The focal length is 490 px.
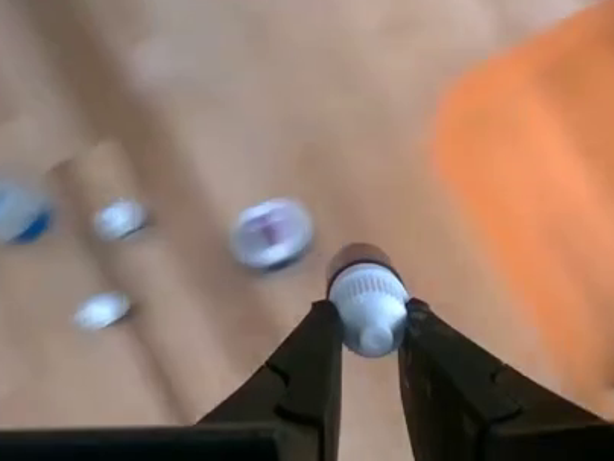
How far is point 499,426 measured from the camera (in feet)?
0.18

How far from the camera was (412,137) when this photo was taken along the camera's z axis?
12.55 inches

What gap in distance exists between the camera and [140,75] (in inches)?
12.65

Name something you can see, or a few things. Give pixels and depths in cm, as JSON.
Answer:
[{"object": "tray", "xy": [591, 162], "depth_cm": 31.7}]

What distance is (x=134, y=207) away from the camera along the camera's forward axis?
1.025ft

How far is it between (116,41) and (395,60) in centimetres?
18.3

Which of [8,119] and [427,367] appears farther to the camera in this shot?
[8,119]

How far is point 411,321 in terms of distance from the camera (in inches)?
3.67

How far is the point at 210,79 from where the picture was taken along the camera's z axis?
32.1 cm

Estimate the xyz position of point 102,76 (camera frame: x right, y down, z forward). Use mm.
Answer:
(-131, -99, 321)

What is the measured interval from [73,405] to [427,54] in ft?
1.04

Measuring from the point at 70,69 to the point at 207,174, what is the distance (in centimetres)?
11.2

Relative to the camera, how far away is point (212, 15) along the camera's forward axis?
32.6 centimetres

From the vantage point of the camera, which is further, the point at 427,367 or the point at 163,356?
the point at 163,356

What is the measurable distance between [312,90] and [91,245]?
0.17 m

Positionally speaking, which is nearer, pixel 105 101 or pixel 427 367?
pixel 427 367

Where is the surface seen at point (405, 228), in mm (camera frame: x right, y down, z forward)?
(63, -1, 314)

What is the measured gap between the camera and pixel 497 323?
0.31 metres
